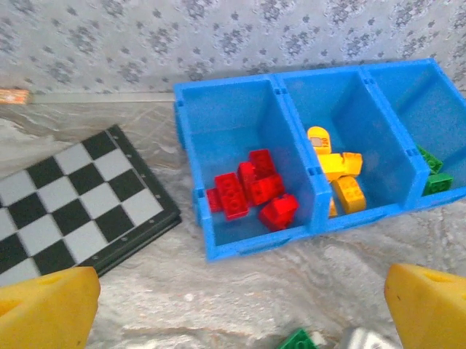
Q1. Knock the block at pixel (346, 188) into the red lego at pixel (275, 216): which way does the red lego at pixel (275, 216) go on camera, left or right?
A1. left

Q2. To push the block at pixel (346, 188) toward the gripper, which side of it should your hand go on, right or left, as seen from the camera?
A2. right

